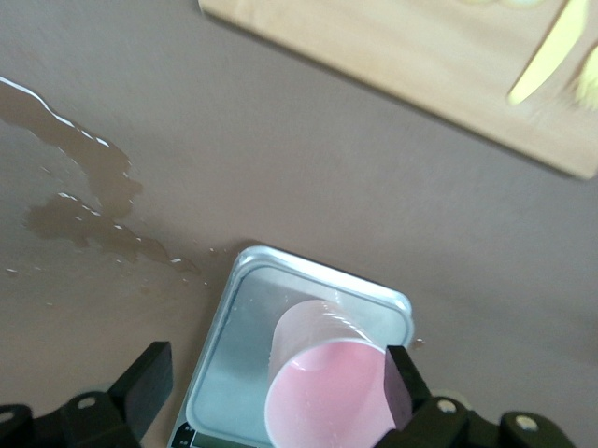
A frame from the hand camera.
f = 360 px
I'd like the distance from the camera to the scale near 229,321. -> Approximately 25 cm.
How far away does the point at 265,109 sit from the point where this was shot? -> Approximately 27 cm.
Could you estimate how far the point at 447,401 is from the camera? -> Approximately 11 cm.
